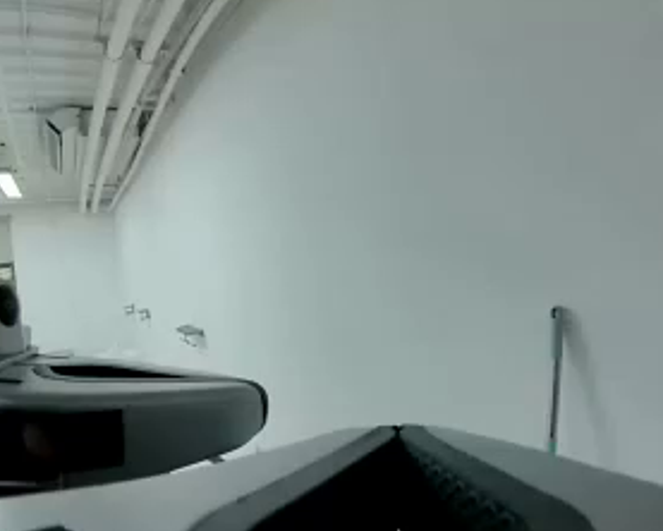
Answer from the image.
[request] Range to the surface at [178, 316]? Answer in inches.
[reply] 102.6 in or so.
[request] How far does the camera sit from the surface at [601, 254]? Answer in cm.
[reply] Roughly 54.8 cm from the viewpoint.
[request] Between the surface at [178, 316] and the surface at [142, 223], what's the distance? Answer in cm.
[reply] Around 113.2 cm, point to point.
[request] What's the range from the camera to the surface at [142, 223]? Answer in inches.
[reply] Roughly 126.4 in.
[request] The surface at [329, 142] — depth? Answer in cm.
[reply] 110.7 cm from the camera.
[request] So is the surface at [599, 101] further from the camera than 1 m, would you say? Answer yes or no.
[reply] no
